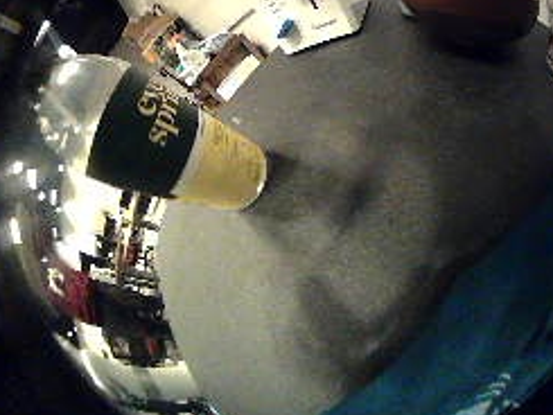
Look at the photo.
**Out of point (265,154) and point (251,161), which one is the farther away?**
Point (265,154).

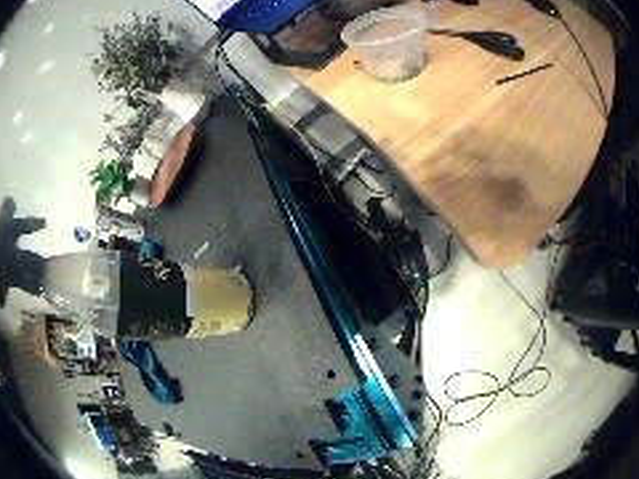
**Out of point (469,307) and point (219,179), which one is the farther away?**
Point (469,307).

